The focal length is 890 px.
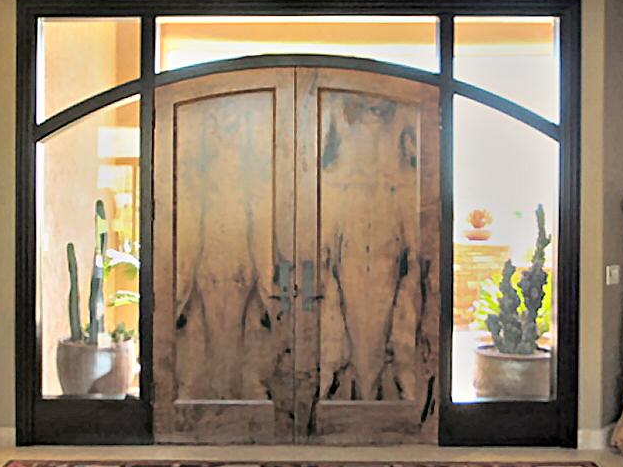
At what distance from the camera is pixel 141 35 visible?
5124 millimetres

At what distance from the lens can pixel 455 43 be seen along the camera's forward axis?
16.9ft

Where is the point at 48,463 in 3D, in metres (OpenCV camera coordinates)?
(-1.42, 1.24, 4.80)

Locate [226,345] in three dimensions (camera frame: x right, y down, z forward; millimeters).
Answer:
(-494, 651, 5178)

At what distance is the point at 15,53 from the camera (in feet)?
16.7

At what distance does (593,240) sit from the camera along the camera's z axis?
5.13 meters

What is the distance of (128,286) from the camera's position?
17.1 feet

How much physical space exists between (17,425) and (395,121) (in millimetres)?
2805

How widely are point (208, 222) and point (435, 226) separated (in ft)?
4.30

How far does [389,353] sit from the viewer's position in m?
5.19

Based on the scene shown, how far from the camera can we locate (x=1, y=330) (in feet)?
16.8

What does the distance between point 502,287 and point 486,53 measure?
4.46 feet

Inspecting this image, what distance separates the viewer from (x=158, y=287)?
5.15 meters

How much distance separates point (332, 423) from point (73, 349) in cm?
157

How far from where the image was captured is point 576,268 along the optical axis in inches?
202

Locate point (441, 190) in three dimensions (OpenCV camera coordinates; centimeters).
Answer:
(75, -25, 515)

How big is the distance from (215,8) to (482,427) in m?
2.86

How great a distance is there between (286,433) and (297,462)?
0.35m
